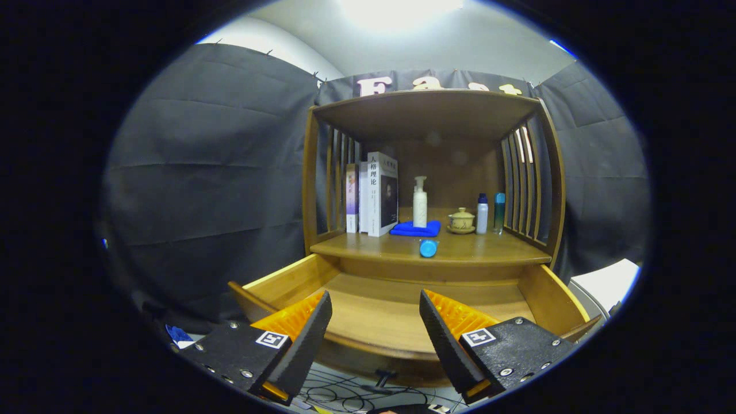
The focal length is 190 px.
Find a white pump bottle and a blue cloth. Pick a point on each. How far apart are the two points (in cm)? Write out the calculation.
White pump bottle: pixel (420, 196), depth ≈ 56.1 cm
Blue cloth: pixel (405, 229), depth ≈ 54.2 cm
Gap in the image plane ≈ 12.4 cm
Depth gap = 56.1 − 54.2 = 1.9 cm
Total distance = √(gap in the image plane² + depth gap²) = √(12.4² + 1.9²) = 12.5 cm
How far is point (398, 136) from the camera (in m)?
0.610
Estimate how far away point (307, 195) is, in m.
0.398
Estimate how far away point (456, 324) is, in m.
0.088
